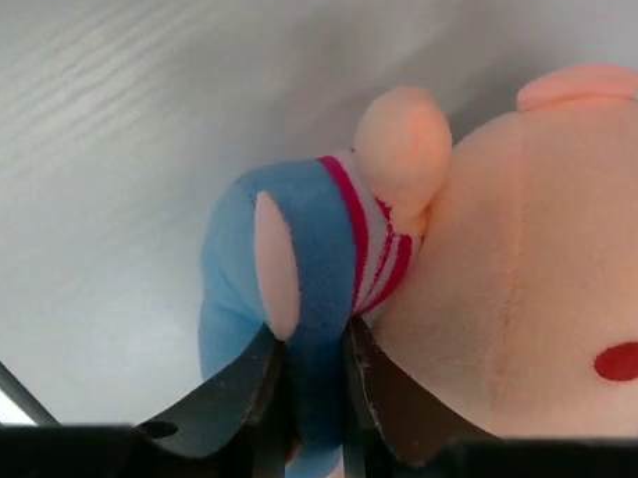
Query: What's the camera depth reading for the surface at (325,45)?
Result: 18.5 cm
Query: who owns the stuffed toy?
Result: i can't tell who owns it from the photo.
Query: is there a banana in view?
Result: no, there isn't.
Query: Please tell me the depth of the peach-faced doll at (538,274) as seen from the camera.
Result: 13.2 cm
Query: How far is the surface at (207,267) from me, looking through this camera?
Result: 13.9 cm
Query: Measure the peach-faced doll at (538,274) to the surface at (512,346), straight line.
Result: 1.9 cm
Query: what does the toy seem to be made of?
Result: it looks like soft, plush fabric.
